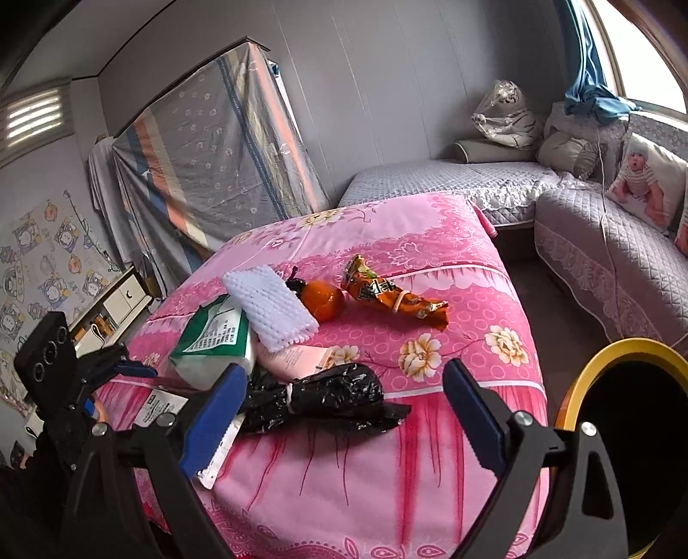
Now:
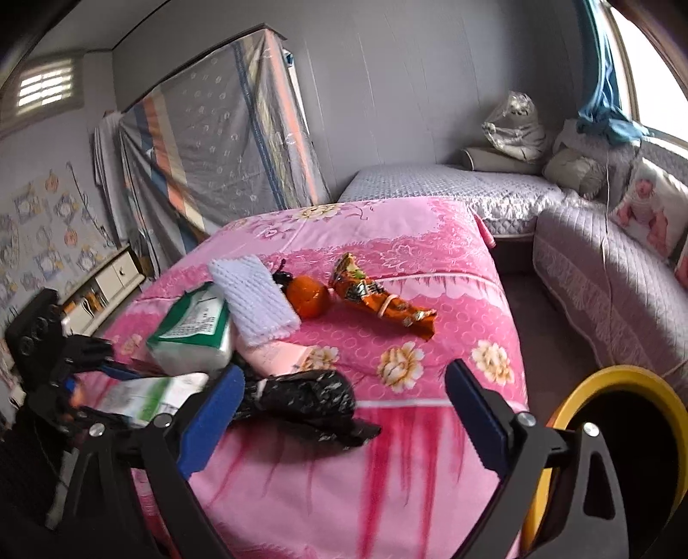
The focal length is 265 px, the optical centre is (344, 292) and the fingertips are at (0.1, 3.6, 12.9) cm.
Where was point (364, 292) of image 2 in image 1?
[377, 290]
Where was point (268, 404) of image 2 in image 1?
[301, 407]
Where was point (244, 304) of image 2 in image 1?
[263, 312]
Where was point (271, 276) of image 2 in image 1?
[285, 283]
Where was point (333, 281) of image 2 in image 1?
[346, 283]
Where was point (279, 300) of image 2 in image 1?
[296, 305]
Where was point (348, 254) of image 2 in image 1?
[358, 256]
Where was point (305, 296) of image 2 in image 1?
[320, 300]
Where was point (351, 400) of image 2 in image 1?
[378, 387]
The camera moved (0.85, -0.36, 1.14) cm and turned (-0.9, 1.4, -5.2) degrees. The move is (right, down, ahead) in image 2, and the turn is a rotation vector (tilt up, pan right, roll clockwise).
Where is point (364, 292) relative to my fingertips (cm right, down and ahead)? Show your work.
Match in image 1: (377, 290)
Lens distortion: small
Corrected for the turn = (377, 290) rotated by (0.9, -1.4, 5.2) degrees = (371, 289)
Shift in x = 371 − 364 = 7 px, too small to triangulate
Depth by eye ≈ 28.5 cm
Right of the camera = (x − centre x) × depth / focal length = (364 − 344) × 28.5 / 265 = 2.2 cm
Down from the camera = (y − centre y) × depth / focal length = (292 − 292) × 28.5 / 265 = 0.0 cm
From the fingertips = (right, down, depth) − fingertips = (2.2, 0.0, 28.5) − (0.1, 3.6, 12.9) = (2.1, -3.6, 15.6) cm
If I closed now, would that point be between the fingertips? no
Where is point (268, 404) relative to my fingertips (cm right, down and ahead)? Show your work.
Match in image 1: (301, 407)
Lens distortion: too large to triangulate
Depth by eye ≈ 18.9 cm
Right of the camera ≈ -5.9 cm
Down from the camera ≈ 8.8 cm
From the fingertips = (right, down, depth) − fingertips = (-5.9, 8.8, 18.9) − (0.1, 3.6, 12.9) = (-6.0, 5.2, 6.0) cm
If I closed now, would that point be between the fingertips? no
